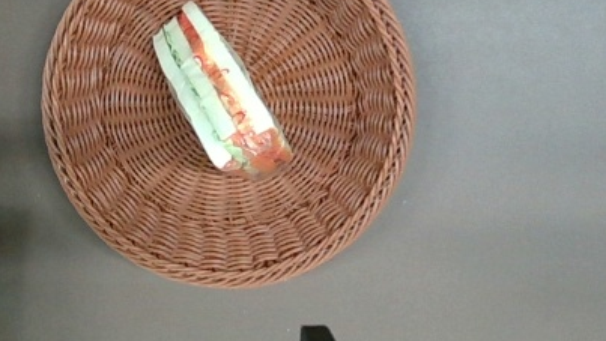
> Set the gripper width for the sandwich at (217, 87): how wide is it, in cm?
5 centimetres
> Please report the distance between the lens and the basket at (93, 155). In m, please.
0.50 metres
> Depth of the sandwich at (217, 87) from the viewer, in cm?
41 centimetres
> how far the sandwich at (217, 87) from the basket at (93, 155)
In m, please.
0.14 metres
